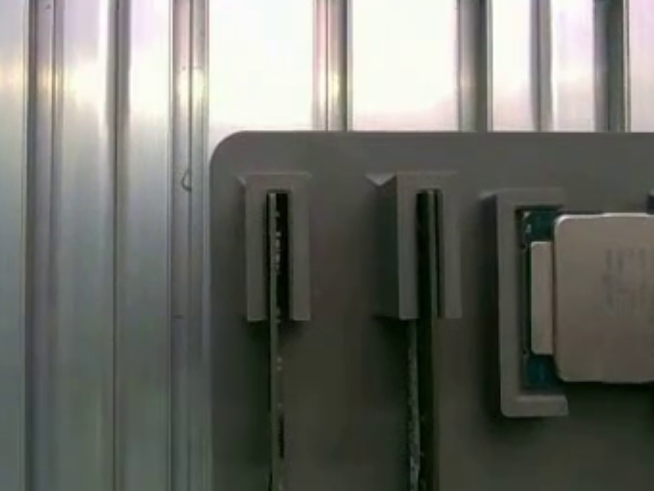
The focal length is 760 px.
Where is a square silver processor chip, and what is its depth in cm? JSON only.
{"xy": [622, 265], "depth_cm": 19.1}
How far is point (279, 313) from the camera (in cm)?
18.2
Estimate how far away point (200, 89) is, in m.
0.214
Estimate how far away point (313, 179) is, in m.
0.203
